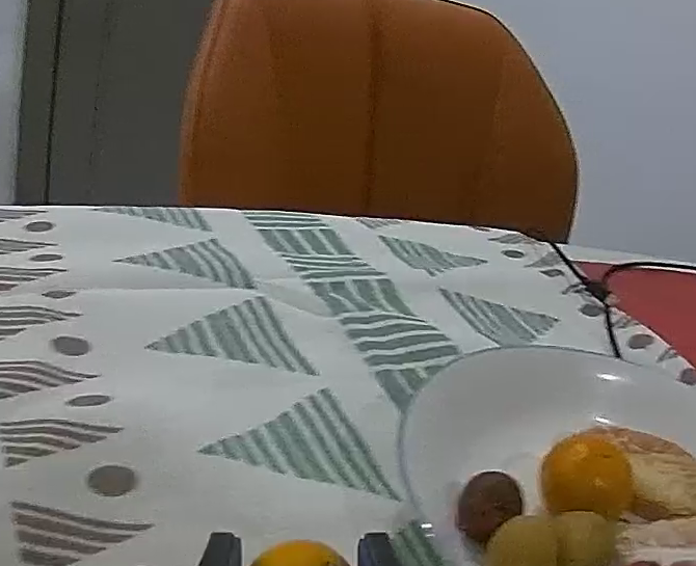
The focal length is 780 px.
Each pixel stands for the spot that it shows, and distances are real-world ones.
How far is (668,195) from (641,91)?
180mm

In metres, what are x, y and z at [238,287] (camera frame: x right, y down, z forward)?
(-0.060, 0.002, 0.422)

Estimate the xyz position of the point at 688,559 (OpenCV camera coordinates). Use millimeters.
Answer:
(131, 102, 261)

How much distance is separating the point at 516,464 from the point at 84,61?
1.482m

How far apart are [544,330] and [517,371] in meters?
0.129

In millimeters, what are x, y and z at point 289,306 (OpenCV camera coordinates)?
(-31, 13, 414)

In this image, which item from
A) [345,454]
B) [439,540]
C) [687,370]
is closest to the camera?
[439,540]

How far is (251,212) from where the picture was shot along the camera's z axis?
0.529 m

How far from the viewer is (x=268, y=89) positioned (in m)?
0.717

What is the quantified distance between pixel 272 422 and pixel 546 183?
62.8 centimetres

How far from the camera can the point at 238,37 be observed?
695 mm

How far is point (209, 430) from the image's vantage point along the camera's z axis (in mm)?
302

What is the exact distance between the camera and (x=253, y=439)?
305 millimetres

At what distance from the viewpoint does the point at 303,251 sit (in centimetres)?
48.8

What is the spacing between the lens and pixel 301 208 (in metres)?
0.770

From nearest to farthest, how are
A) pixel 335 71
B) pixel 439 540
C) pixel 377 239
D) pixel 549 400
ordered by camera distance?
pixel 439 540, pixel 549 400, pixel 377 239, pixel 335 71

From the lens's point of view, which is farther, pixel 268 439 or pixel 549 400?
pixel 549 400

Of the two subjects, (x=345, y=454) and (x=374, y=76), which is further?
(x=374, y=76)

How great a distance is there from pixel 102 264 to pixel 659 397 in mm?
299

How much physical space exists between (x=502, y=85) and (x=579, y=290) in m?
0.417

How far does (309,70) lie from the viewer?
757mm

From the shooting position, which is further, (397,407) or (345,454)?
(397,407)

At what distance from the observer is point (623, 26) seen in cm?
119.4
